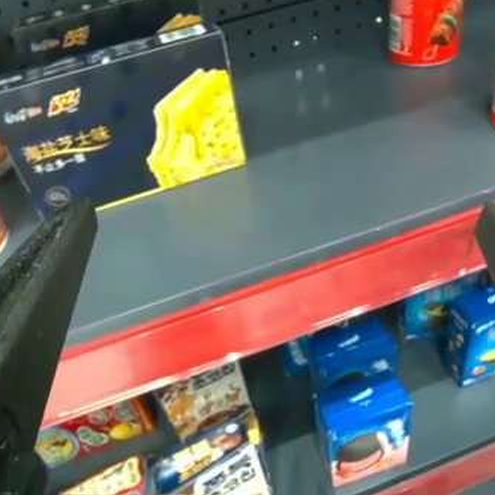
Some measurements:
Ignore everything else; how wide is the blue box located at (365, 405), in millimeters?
102
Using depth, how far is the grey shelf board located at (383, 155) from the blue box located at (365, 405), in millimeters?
277
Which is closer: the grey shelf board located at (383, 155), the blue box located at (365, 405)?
grey shelf board
